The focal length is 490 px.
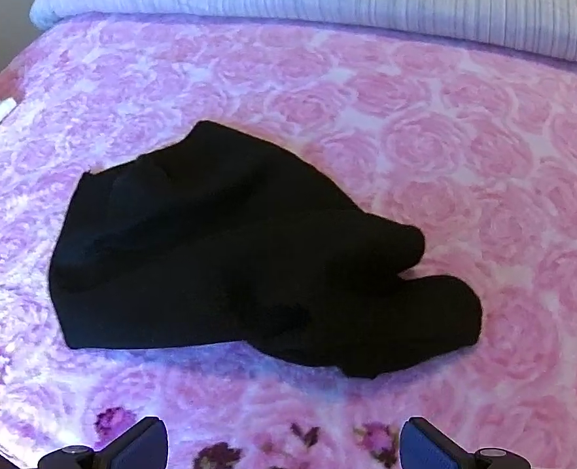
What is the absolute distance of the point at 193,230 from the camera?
2.008 feet

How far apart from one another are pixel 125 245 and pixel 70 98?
0.536 meters

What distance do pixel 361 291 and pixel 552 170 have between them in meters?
0.406

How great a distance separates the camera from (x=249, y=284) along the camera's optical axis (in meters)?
0.480

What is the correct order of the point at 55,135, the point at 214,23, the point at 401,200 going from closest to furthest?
the point at 401,200 → the point at 55,135 → the point at 214,23

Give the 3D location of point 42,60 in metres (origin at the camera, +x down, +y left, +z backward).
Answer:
(-0.479, 0.631, -1.112)

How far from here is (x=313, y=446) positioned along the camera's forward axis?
436 millimetres

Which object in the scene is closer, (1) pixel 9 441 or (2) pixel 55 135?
(1) pixel 9 441

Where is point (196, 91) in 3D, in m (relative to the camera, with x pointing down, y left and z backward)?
(-0.272, 0.169, -0.884)

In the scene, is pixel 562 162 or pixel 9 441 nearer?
pixel 9 441

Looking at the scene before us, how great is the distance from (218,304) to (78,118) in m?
0.631

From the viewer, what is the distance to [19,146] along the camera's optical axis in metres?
0.875

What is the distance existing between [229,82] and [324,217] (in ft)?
1.580

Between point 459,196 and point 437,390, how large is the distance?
287mm

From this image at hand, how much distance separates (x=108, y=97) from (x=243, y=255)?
0.621m

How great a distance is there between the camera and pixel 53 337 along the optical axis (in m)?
0.556

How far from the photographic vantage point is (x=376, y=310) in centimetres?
45.3

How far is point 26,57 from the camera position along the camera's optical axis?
3.753 feet

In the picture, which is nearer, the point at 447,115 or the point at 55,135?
the point at 447,115

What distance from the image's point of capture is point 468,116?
742 mm

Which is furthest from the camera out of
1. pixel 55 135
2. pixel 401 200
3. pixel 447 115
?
pixel 55 135

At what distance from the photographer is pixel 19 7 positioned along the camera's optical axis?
76.42 inches

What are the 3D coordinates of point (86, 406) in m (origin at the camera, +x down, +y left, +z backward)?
(0.184, 0.226, -0.486)
